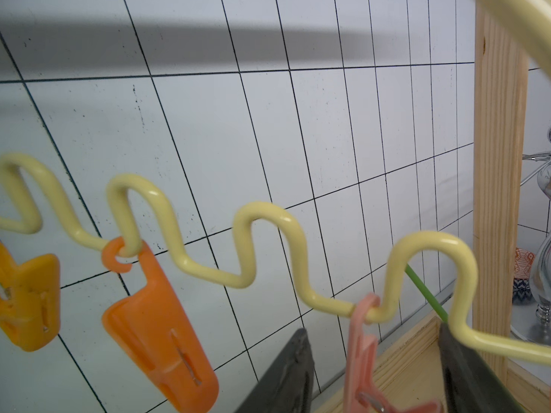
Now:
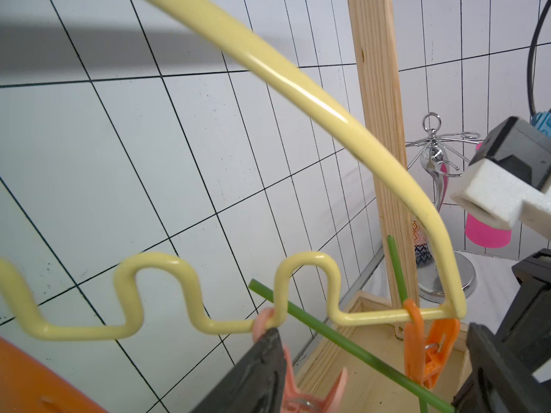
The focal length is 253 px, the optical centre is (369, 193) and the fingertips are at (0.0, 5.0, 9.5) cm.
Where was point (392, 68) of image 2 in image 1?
[520, 61]
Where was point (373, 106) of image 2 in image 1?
[487, 107]
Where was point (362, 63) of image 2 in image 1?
[482, 55]
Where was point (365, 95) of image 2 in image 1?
[480, 94]
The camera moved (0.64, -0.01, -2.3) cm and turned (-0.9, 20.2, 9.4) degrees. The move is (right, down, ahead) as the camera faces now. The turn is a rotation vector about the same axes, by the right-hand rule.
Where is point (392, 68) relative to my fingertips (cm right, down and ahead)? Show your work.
Same point in image 1: (520, 61)
Lens distortion: small, but non-square pixels can throw off triangulation
Depth ≈ 27.6 cm
Right of the camera ≈ 2.5 cm
Down from the camera ≈ -12.8 cm
From the fingertips = (right, down, depth) - fingertips = (2.5, -12.8, 27.6) - (0.0, 5.0, 9.5) = (2.5, -17.8, 18.1) cm
If I closed now, would that point be between the fingertips? no
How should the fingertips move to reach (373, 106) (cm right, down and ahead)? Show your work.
Same point in image 1: (487, 107)
Lens distortion: small
Corrected for the turn = (487, 107) rotated by (0.9, -20.2, -9.4) degrees = (377, 100)
Disparity in y = 100 - 106 = -6 px, too small to triangulate
Depth ≈ 30.0 cm
Right of the camera ≈ 0.4 cm
Down from the camera ≈ -9.6 cm
From the fingertips = (right, down, depth) - fingertips = (0.4, -9.6, 30.0) - (0.0, 5.0, 9.5) = (0.4, -14.6, 20.5) cm
If I closed now, would that point be between the fingertips? no
